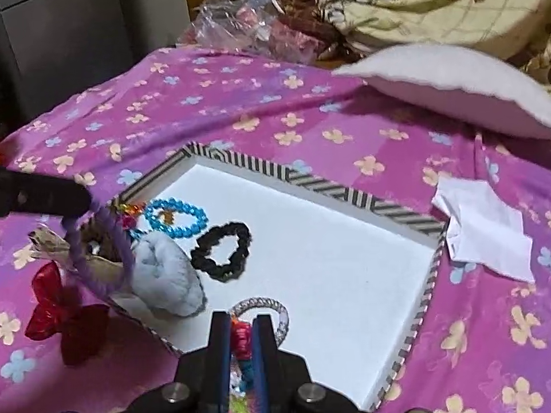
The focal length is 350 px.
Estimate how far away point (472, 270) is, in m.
0.28
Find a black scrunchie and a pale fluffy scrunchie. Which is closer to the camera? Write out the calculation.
Black scrunchie: at (211, 238), depth ≈ 35.7 cm
Pale fluffy scrunchie: at (166, 282), depth ≈ 27.6 cm
Compare the depths: 27.6 < 35.7
Closer to the camera: pale fluffy scrunchie
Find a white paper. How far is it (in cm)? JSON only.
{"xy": [484, 227], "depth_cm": 30.3}
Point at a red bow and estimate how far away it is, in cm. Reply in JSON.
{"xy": [80, 326], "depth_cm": 28.8}
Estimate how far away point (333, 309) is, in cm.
28.9
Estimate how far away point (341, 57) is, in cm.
84.5
